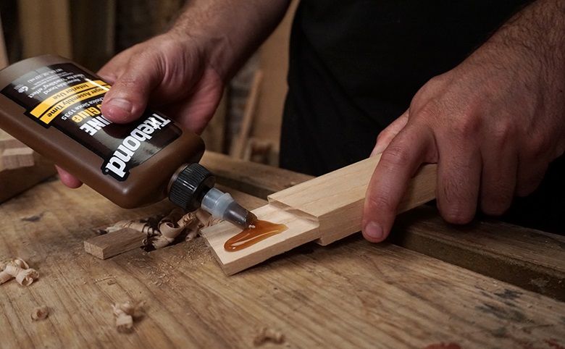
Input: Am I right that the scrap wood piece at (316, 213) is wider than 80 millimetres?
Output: Nope.
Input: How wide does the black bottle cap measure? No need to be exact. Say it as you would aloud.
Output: Twenty-nine millimetres.
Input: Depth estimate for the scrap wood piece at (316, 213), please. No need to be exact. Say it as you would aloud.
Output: Four hundred thirty-one millimetres.
